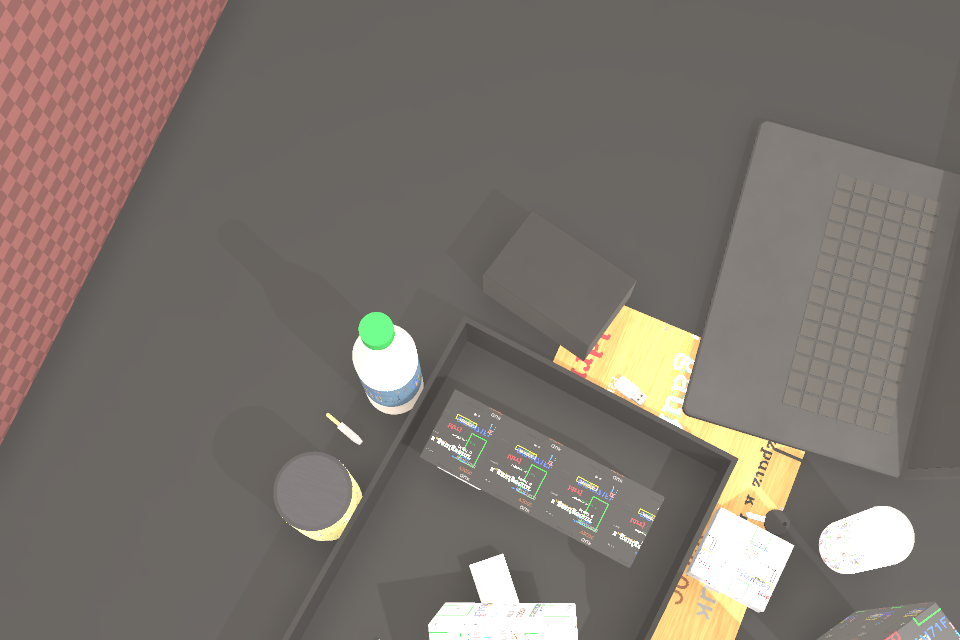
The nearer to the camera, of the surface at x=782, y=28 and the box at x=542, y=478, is the box at x=542, y=478.
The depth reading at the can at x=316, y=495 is one hundred thirteen centimetres.
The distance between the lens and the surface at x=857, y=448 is one hundred twenty-four centimetres.
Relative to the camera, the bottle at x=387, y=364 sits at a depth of one hundred ten centimetres.
